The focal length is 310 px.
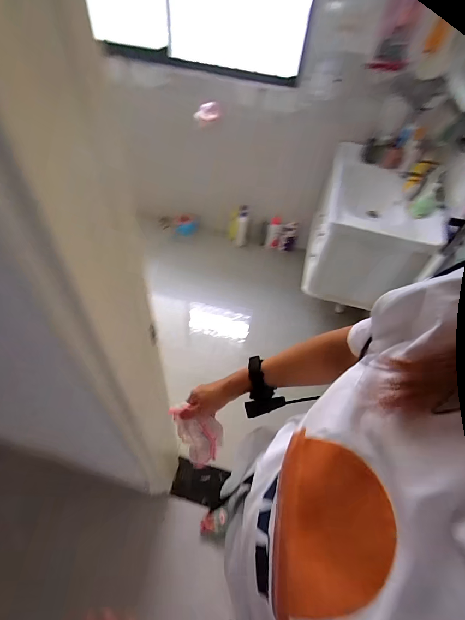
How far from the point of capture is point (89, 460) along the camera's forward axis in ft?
4.252

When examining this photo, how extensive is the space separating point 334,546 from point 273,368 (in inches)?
13.82

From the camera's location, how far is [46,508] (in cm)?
121.3

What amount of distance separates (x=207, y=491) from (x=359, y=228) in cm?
127.0

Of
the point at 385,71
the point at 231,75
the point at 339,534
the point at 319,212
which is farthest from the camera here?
the point at 319,212

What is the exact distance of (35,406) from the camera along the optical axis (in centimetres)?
124.1

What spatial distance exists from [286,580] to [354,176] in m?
1.920

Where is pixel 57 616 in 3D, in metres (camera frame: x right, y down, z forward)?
(-0.590, 1.034, 1.051)

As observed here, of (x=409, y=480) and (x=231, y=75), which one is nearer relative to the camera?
(x=409, y=480)

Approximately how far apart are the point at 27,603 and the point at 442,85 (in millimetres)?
2679

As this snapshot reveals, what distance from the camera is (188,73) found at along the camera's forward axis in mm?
1722

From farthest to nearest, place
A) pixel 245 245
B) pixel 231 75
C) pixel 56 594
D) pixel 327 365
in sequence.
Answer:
pixel 245 245
pixel 231 75
pixel 56 594
pixel 327 365

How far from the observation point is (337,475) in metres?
0.237

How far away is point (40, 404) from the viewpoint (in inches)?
49.55

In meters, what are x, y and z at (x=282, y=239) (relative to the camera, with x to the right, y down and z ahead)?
(0.374, -0.529, 2.330)

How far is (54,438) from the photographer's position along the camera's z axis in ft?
4.164

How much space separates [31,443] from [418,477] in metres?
1.469

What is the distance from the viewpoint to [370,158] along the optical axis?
1663mm

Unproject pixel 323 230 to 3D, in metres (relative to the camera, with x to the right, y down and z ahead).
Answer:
(0.477, -0.414, 1.624)

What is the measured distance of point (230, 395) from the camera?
1.940ft

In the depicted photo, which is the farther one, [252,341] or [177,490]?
[252,341]

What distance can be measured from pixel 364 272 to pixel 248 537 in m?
1.369
